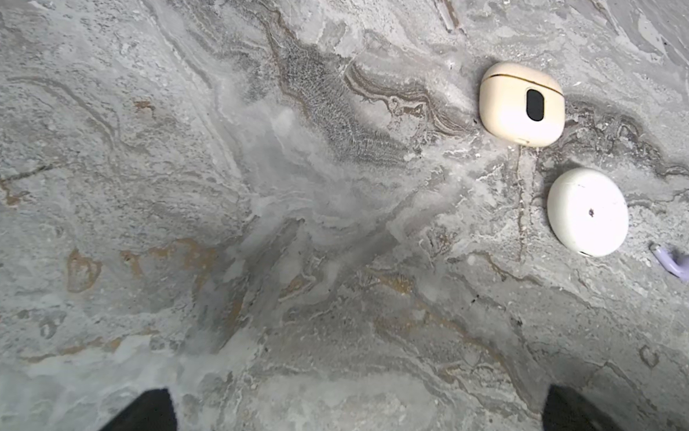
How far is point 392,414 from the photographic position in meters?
0.19

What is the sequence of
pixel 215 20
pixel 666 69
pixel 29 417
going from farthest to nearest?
pixel 666 69
pixel 215 20
pixel 29 417

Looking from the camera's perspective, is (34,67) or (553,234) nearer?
(34,67)

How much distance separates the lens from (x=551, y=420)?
9.5 centimetres

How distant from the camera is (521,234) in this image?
22.4 cm

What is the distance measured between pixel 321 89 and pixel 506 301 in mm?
150

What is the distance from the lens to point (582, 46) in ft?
0.89

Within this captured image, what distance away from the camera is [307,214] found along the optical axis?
0.20 m

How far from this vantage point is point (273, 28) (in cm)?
21.5

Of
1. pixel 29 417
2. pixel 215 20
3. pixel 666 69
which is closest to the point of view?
pixel 29 417

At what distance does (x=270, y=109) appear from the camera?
204mm

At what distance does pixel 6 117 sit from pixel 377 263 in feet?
0.58

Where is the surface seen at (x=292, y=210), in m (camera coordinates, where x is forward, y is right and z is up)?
(0.196, -0.026, 0.003)

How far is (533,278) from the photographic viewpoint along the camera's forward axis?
0.22 metres

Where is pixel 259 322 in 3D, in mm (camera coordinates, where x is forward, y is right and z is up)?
(181, -38, -45)

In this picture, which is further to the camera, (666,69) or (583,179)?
(666,69)

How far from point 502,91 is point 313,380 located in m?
0.18

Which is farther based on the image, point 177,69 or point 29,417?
point 177,69

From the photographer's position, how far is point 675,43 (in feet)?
0.98

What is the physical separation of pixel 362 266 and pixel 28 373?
0.457ft

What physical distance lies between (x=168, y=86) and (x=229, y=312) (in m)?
0.11

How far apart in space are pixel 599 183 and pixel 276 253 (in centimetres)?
18.8

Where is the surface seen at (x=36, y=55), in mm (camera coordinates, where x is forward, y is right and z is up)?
(183, -142, 69)
